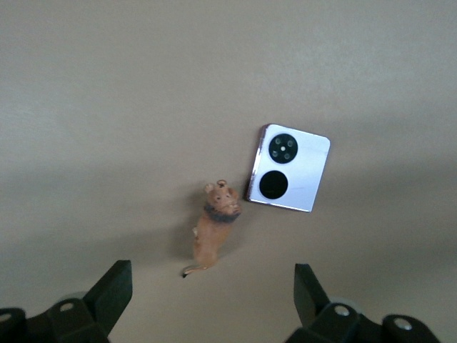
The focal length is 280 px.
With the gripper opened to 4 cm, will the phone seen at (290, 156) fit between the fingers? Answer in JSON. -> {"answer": false}
